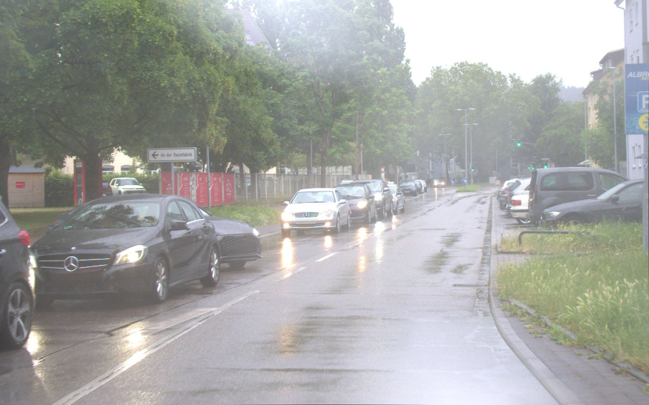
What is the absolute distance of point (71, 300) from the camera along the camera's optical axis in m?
14.3

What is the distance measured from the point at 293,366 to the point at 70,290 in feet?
17.5

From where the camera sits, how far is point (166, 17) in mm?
36104

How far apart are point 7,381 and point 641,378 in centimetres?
503

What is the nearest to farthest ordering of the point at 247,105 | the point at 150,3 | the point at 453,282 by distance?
the point at 453,282, the point at 150,3, the point at 247,105

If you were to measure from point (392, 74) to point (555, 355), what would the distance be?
58855 mm

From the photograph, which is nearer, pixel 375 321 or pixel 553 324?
pixel 553 324

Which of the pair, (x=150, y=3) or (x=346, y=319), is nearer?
(x=346, y=319)

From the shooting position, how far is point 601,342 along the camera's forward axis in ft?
33.7

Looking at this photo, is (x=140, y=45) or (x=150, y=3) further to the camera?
(x=150, y=3)

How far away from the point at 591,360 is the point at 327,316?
4.48 m

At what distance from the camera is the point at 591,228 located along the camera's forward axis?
26714 mm

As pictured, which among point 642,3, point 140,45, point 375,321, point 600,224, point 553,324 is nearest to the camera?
point 553,324

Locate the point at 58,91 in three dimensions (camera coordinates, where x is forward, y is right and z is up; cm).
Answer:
(3119, -711, 286)

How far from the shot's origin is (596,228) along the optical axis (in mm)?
23684

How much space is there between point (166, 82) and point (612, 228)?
15.2 meters

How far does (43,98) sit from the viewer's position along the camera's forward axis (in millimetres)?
31085

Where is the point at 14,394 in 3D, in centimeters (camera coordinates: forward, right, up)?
(877, -233, -148)

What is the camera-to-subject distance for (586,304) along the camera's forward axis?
11892 millimetres

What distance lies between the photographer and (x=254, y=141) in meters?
53.7

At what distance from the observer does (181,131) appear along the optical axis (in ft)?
118

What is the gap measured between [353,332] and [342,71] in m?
42.4

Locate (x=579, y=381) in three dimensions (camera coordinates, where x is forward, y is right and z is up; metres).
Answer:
(8.90, 1.98, -1.40)
